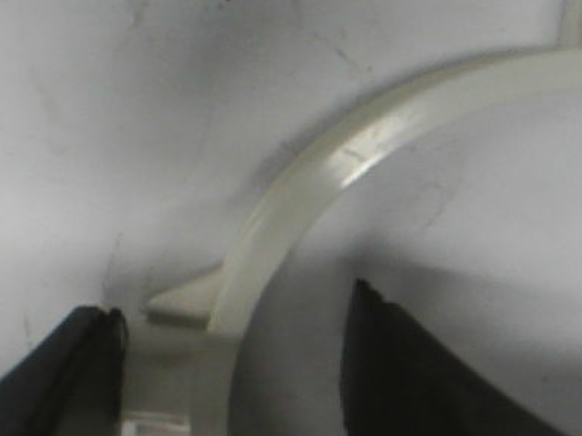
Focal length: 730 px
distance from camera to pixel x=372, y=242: 127mm
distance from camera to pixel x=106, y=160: 120mm
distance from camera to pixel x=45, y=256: 122mm
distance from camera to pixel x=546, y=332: 133mm
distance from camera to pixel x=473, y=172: 126mm
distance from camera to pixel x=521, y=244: 129mm
